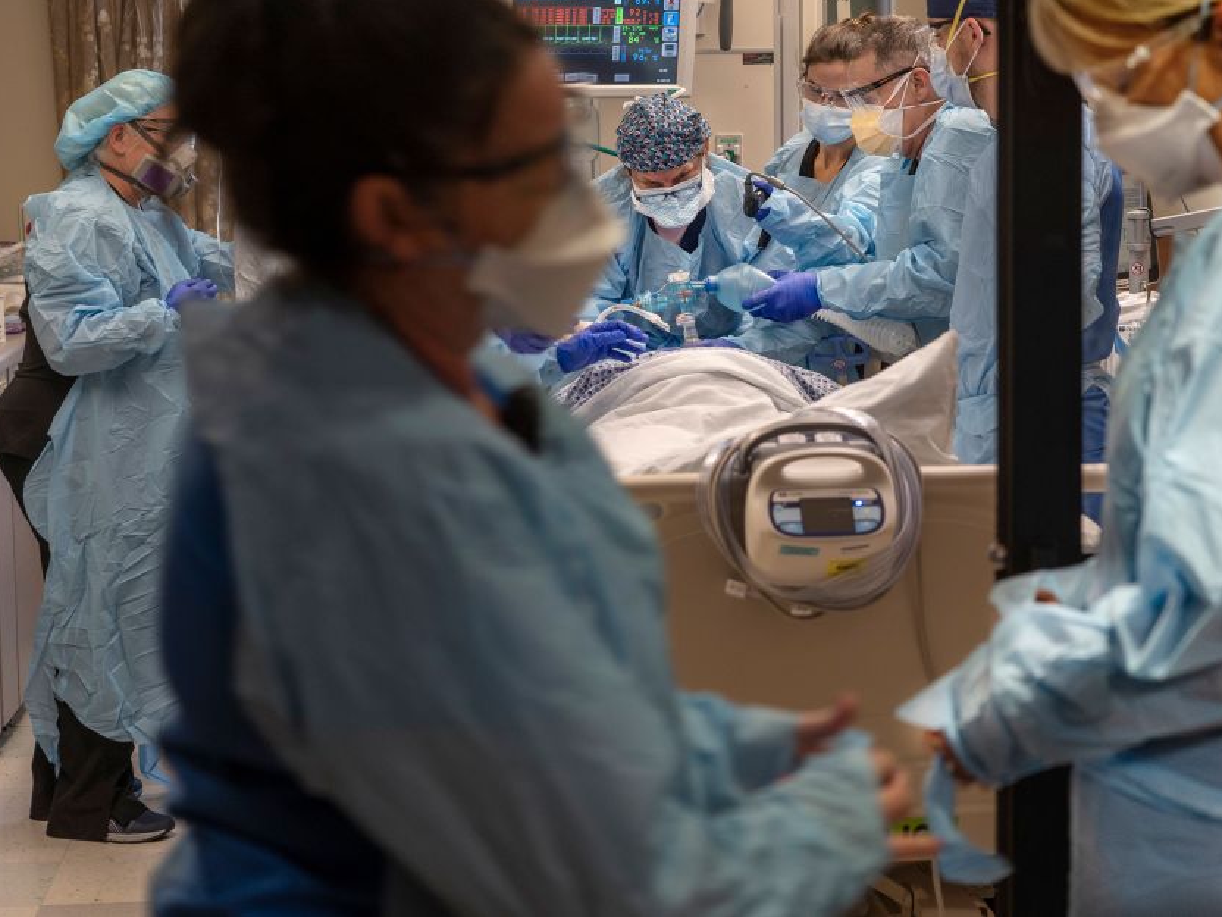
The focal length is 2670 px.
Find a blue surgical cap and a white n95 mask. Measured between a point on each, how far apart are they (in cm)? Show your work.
Blue surgical cap: at (109, 112), depth ~ 491.2 cm
White n95 mask: at (1171, 143), depth ~ 281.3 cm
Offset in the image plane ~ 165.8 cm
Depth offset = 491.2 - 281.3 = 209.9 cm
Distance = sqrt(offset in the image plane**2 + depth offset**2) = sqrt(165.8**2 + 209.9**2) = 267.5 cm
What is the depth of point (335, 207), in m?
2.395
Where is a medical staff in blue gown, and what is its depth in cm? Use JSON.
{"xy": [109, 443], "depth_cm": 490.2}
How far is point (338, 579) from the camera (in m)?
2.319
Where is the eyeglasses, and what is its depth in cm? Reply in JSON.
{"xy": [1134, 59], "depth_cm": 278.3}
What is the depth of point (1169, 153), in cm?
282.4
